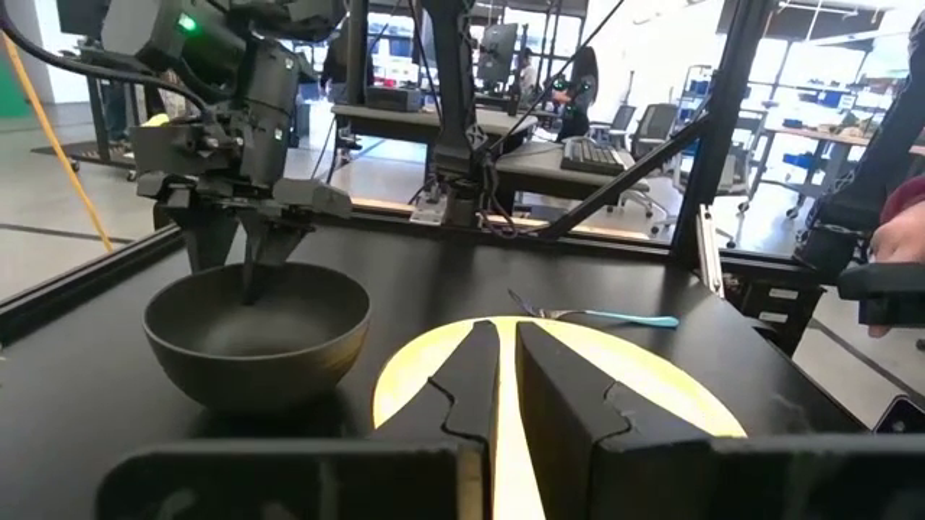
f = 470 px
**gap between jaw tips and the plate at pixel (x=652, y=374)?**
34.0 centimetres

